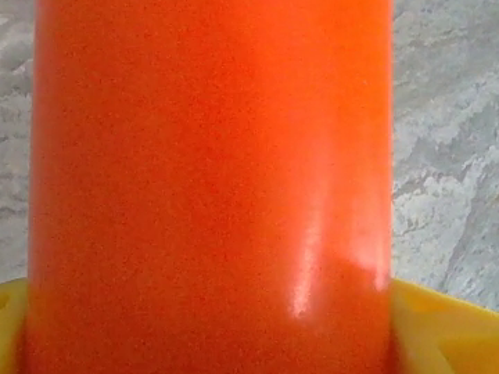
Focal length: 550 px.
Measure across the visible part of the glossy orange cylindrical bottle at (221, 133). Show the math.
Physical span ≈ 4.6 cm
Opposite edges: (34, 132), (389, 135)
Span in pixels = √((389 − 34)² + (135 − 132)²) = 355 px
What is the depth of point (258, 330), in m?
0.06
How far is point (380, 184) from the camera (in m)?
0.07
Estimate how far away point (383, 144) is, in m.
0.07
